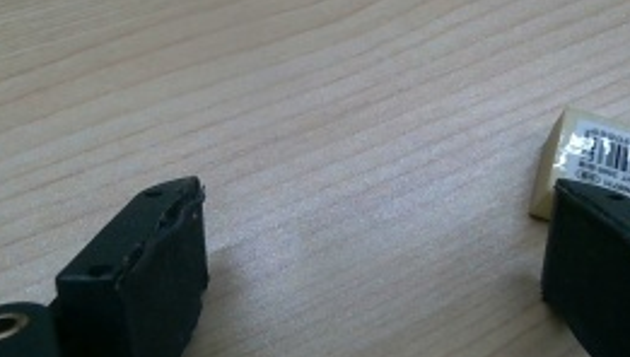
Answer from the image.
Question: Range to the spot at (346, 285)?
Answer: ~10.6 cm

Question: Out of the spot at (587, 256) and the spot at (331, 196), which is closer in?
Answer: the spot at (587, 256)

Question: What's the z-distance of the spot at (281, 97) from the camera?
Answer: ~13.0 cm

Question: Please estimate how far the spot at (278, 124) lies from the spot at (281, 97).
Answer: ~0.8 cm

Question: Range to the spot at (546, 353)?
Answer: ~9.9 cm

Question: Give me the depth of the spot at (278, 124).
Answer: ~12.6 cm

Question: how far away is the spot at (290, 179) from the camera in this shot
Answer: ~11.8 cm

